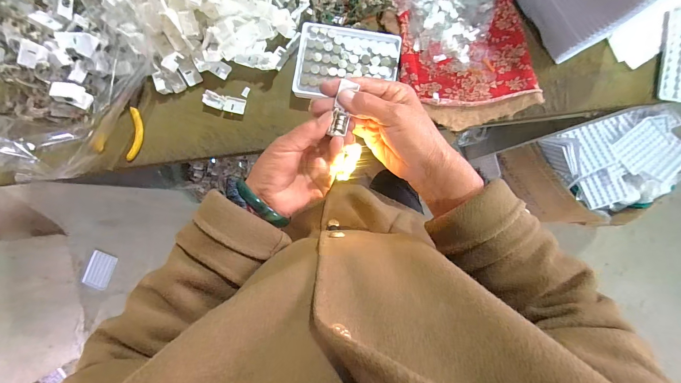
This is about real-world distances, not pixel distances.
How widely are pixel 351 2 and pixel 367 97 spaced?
0.615 feet

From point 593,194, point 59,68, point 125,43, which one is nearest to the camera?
point 59,68

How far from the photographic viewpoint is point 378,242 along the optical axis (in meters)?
0.28

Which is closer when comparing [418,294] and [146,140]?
[418,294]

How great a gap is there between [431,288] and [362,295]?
5.2 cm

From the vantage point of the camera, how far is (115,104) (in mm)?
375

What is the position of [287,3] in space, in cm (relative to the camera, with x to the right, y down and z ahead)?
(-6.8, -24.2, 37.3)

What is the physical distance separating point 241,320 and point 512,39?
0.44 m

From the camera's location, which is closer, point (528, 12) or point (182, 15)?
point (182, 15)

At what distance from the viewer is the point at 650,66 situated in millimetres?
384

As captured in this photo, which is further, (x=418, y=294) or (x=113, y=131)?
(x=113, y=131)

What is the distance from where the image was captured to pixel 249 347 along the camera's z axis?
0.18m

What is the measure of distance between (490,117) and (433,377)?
1.070ft

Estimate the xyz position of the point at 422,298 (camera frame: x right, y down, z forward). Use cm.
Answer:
(6.0, 7.8, 21.2)

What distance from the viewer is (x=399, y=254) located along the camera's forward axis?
25.8cm

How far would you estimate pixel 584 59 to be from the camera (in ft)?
1.27

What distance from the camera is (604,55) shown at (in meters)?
0.39

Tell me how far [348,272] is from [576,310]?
19.7 centimetres

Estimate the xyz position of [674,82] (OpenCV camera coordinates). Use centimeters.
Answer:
(43.1, -14.0, 37.4)

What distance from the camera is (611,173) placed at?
0.74 meters

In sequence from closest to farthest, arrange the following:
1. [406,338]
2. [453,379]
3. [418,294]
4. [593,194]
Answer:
[453,379] → [406,338] → [418,294] → [593,194]

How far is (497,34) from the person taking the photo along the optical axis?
37.5 centimetres

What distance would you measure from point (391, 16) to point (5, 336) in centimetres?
126.1
